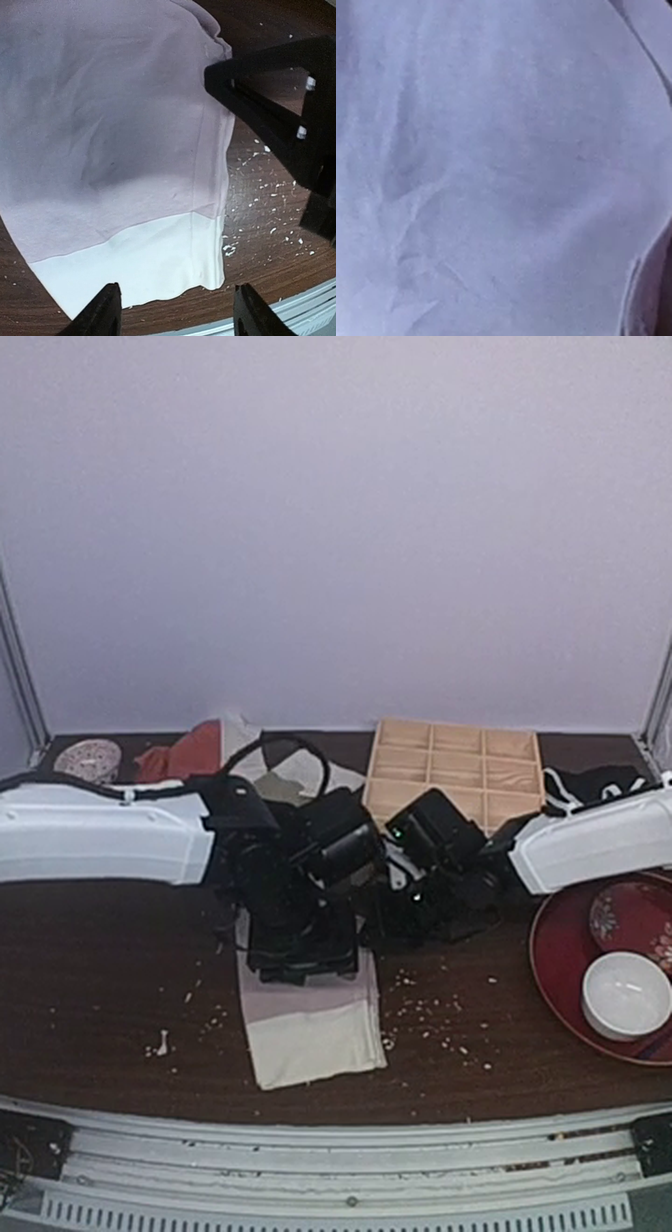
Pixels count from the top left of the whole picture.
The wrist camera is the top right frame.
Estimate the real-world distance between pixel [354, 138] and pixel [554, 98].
I get 3.0 inches.
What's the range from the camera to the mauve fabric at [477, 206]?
About 5.2 inches from the camera.
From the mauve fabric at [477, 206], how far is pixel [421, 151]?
approx 0.9 inches
